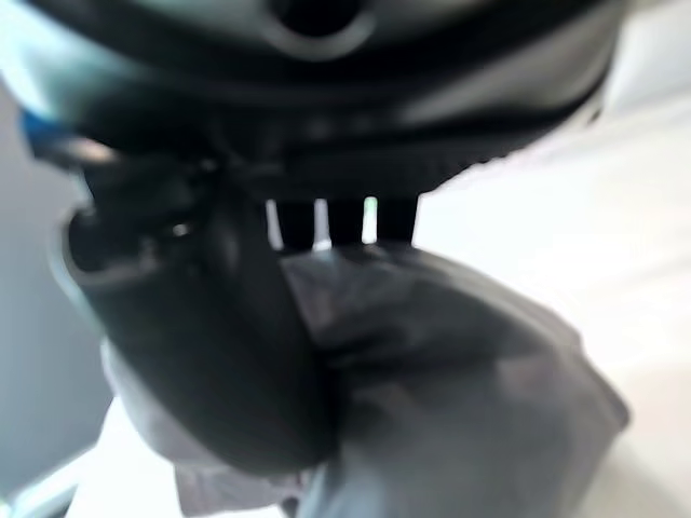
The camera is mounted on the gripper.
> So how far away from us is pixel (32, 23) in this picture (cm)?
4.3 centimeters
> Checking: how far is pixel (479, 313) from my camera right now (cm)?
10.0 centimeters
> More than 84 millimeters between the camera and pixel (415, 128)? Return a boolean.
False
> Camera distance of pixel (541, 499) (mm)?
95 millimeters
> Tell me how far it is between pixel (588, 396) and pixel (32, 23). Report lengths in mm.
163 millimeters
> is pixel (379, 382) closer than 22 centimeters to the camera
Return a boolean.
True
